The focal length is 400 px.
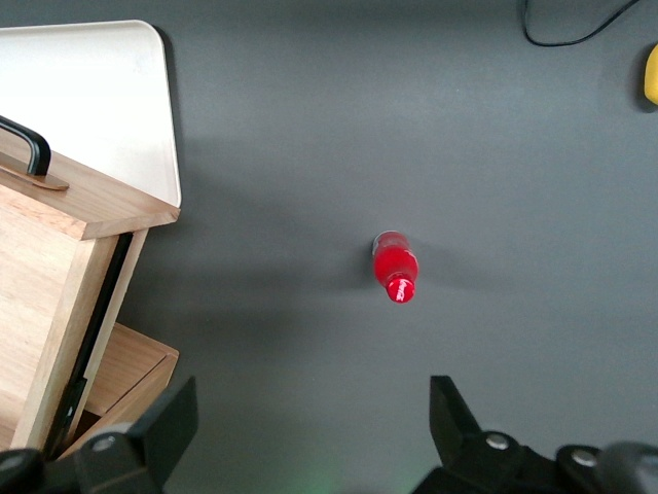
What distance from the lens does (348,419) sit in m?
0.645

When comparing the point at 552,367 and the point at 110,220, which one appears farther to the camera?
the point at 552,367

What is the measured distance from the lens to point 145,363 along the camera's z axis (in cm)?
58.0

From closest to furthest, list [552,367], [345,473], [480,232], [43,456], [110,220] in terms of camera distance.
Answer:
1. [110,220]
2. [43,456]
3. [480,232]
4. [552,367]
5. [345,473]

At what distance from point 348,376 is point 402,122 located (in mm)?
391

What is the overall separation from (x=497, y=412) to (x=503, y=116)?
0.448m

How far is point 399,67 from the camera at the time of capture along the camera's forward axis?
20.54 inches

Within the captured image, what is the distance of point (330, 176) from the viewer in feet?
1.837

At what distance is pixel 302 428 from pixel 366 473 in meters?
0.136

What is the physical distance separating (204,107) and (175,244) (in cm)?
20.6

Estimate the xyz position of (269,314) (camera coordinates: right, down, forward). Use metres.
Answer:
(-0.099, 0.104, 0.614)

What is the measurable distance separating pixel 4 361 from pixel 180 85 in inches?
15.54

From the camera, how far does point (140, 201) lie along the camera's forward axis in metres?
0.385

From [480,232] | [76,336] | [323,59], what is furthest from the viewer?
[480,232]

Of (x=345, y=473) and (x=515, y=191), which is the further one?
(x=345, y=473)

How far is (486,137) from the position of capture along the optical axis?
0.534m

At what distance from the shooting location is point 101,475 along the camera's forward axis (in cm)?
8.8

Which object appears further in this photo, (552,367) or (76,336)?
(552,367)

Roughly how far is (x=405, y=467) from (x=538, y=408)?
0.236 m

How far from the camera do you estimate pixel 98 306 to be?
0.361m

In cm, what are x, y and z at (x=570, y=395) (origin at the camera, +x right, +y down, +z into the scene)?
(36.7, 23.0, 60.9)

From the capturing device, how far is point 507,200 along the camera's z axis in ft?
1.804

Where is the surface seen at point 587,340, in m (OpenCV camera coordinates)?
(0.380, 0.139, 0.587)
